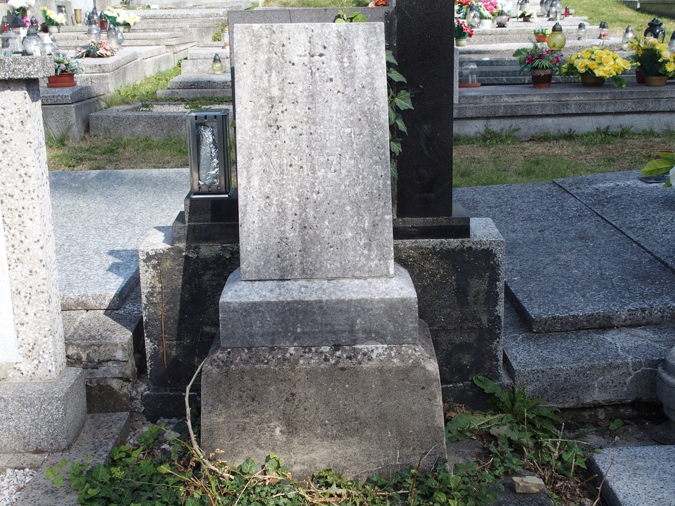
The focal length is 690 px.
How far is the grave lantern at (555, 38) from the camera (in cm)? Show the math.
Opposite edges: (557, 21), (557, 50)
Actual span ~ 36.4 cm
Apparent span = 50 - 21 = 29 px
Depth = focal length * actual span / apparent span = 690 * 36.4 / 29 = 866.1 cm
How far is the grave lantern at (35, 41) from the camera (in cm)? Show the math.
Opposite edges: (33, 26), (33, 55)
Actual span ~ 33.7 cm
Apparent span = 55 - 26 = 29 px
Depth = focal length * actual span / apparent span = 690 * 33.7 / 29 = 801.8 cm
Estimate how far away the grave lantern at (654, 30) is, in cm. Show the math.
Opposite edges: (644, 31), (664, 38)
Actual span ~ 30.5 cm
Apparent span = sqrt((664 - 644)**2 + (38 - 31)**2) = 21 px
Depth = focal length * actual span / apparent span = 690 * 30.5 / 21 = 1002.1 cm
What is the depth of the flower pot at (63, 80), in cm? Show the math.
Opposite edges: (47, 85), (76, 83)
Actual span ~ 32.4 cm
Apparent span = sqrt((76 - 47)**2 + (85 - 83)**2) = 29 px
Depth = focal length * actual span / apparent span = 690 * 32.4 / 29 = 770.9 cm
